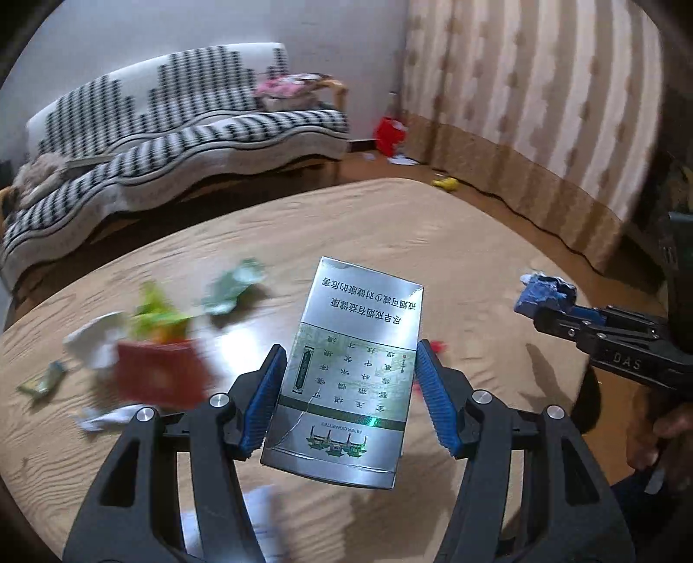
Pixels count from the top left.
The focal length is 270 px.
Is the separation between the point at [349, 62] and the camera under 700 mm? No
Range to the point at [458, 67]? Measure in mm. 1402 mm
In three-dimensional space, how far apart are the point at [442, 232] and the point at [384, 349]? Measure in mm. 351 mm
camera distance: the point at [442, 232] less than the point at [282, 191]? Yes
